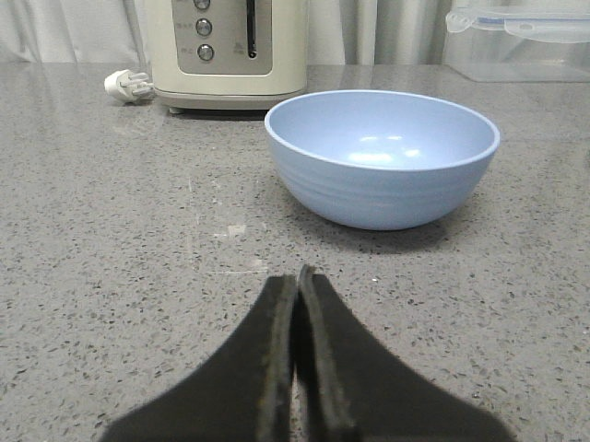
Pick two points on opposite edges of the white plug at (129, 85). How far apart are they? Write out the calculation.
Physical span ≈ 3.3 cm
Edges: (129, 70), (129, 102)
Apparent span = 102 − 70 = 32 px
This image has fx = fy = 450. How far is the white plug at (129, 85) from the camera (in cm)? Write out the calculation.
Depth = focal length × physical span ÷ apparent span = 450 × 3.3 ÷ 32 = 46.4 cm
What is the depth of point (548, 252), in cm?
24.9
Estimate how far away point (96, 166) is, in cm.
34.0
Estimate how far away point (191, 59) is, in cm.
40.0
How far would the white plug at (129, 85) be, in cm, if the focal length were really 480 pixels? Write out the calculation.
Depth = focal length × physical span ÷ apparent span = 480 × 3.3 ÷ 32 = 49.5 cm
